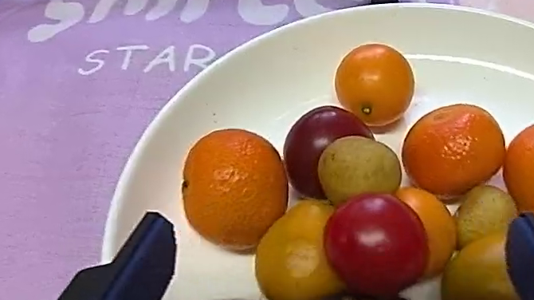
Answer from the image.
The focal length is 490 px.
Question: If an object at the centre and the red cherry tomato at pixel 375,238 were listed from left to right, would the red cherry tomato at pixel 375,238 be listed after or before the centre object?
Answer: After

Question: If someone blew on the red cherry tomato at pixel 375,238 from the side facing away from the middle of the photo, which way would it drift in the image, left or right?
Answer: Left

